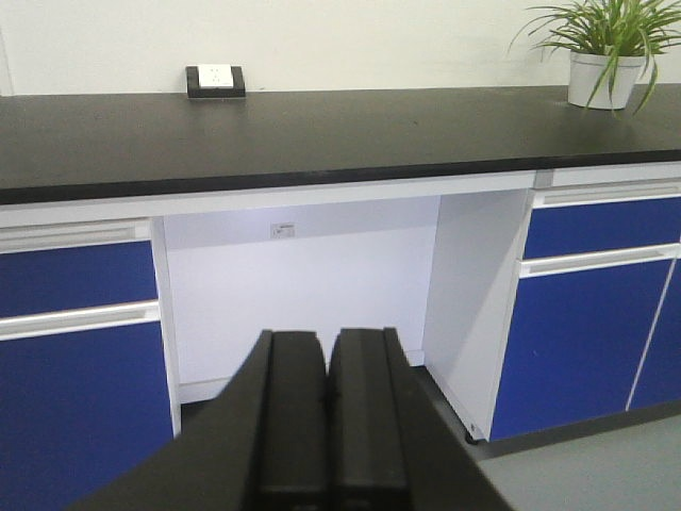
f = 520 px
Q1. Along the viewing direction, how far away is the surface at x=653, y=260, in cm? Roughly is fine.
A1. About 115 centimeters

Q2. Has the surface at x=375, y=37 got more than 200 centimeters of space between it and the camera? Reply YES or NO.
A2. NO

Q3. Camera-to-surface at x=90, y=437 range, in cm? Roughly is fine.
A3. About 95 centimeters

